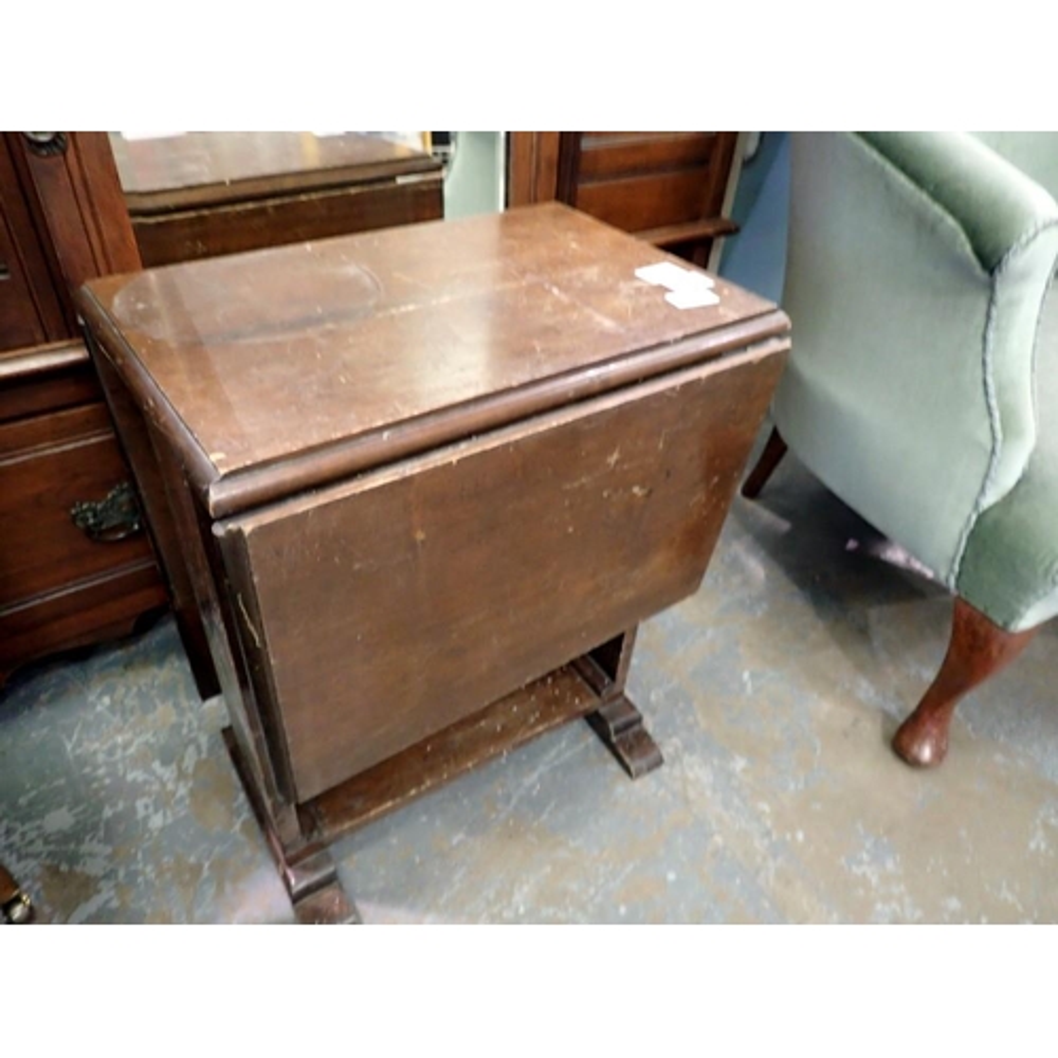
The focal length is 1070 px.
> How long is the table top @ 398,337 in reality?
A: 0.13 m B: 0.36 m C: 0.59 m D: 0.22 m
C: 0.59 m
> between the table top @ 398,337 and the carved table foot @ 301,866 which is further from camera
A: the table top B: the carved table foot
B: the carved table foot
